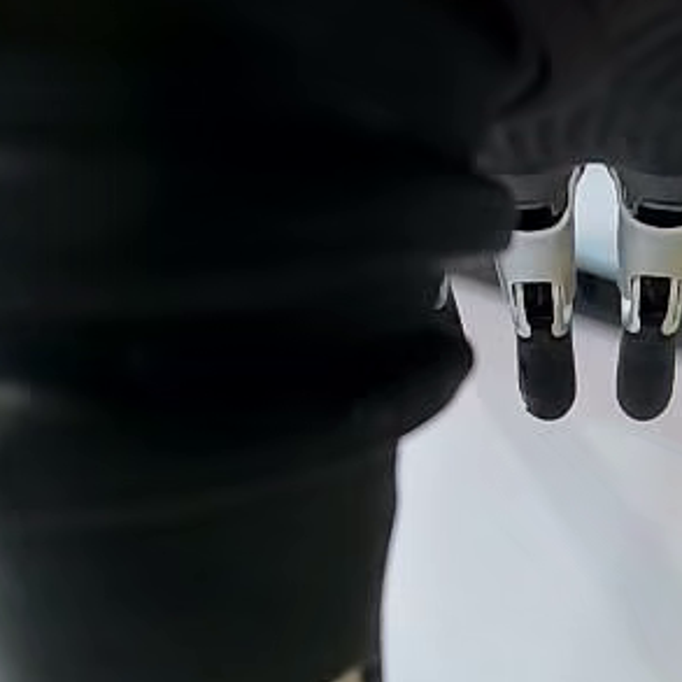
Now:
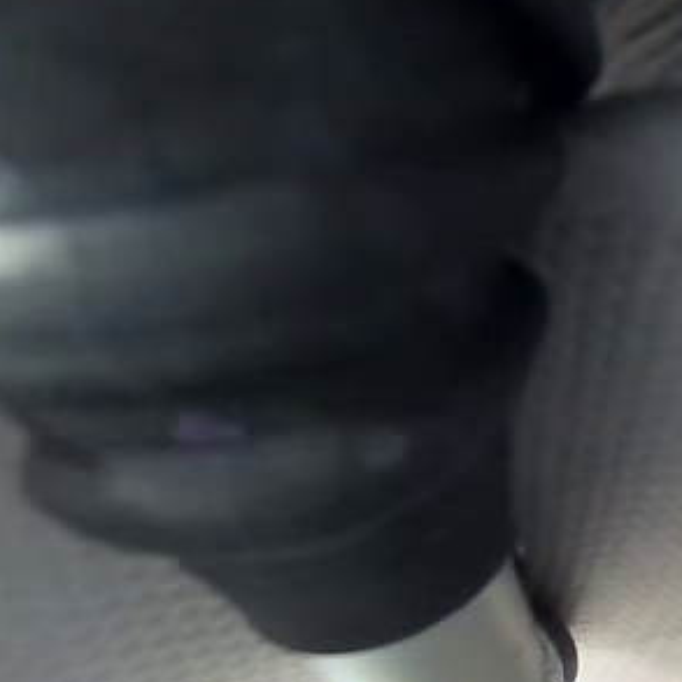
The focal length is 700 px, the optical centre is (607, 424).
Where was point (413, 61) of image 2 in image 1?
on the gripper
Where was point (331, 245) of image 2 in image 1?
on the gripper
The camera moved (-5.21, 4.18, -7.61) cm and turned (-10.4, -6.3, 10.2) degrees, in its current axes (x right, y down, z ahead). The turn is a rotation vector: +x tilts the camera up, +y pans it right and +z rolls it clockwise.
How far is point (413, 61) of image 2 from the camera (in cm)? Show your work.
In image 1: it moves with the camera, so can't triangulate
Estimated depth ≈ 4.5 cm
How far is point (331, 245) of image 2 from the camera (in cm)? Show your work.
In image 1: it moves with the camera, so can't triangulate
Estimated depth ≈ 4.9 cm
